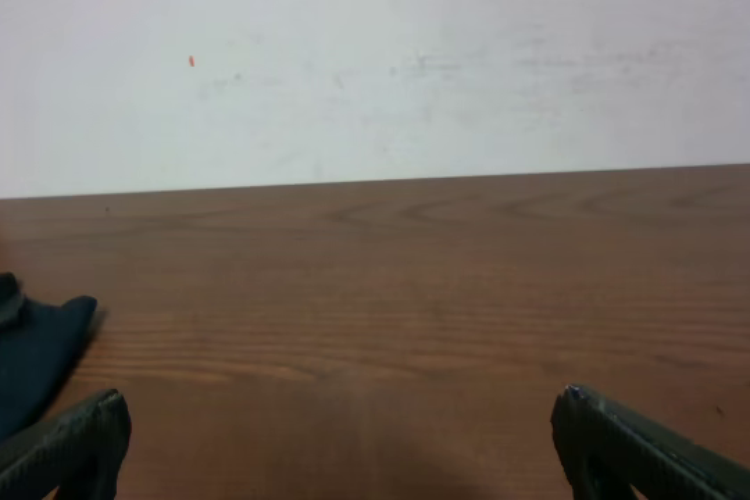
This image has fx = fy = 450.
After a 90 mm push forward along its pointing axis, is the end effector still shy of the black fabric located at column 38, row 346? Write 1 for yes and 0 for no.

1

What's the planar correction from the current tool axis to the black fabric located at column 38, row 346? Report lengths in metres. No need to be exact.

It's 0.22 m left and 0.13 m down.

